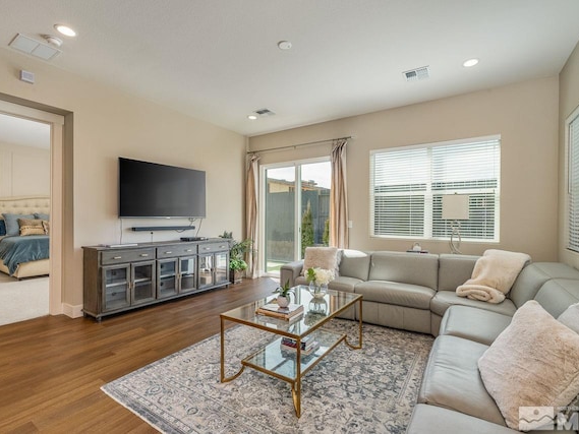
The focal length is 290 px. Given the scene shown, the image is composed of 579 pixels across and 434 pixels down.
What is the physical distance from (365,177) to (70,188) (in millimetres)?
4043

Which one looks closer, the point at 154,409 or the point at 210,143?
the point at 154,409

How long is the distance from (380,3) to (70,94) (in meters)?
3.48

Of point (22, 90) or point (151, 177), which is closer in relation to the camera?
point (22, 90)

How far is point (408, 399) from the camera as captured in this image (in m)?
1.94

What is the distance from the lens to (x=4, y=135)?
238 inches

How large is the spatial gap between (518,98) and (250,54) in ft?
10.7

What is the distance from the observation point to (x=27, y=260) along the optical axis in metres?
5.36

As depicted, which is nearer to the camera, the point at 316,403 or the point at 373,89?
the point at 316,403

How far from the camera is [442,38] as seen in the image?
2685 mm

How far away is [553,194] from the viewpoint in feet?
11.2

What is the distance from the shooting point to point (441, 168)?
4137mm

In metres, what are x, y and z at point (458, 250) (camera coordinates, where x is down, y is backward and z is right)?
(0.45, -3.93, 2.29)

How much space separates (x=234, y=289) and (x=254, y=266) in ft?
3.08

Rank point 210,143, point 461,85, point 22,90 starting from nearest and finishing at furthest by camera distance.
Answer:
point 22,90
point 461,85
point 210,143

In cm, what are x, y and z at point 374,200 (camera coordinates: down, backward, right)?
(-26, -467, 137)

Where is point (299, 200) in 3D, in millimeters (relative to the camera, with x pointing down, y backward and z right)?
(-310, -5541, 195)

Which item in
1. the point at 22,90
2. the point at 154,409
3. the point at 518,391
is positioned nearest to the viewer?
the point at 518,391

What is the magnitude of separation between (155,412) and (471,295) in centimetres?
287

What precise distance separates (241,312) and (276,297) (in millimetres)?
333

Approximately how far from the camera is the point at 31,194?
6957 mm

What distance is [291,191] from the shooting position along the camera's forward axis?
5.62m

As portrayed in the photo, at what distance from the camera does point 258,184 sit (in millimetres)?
5889
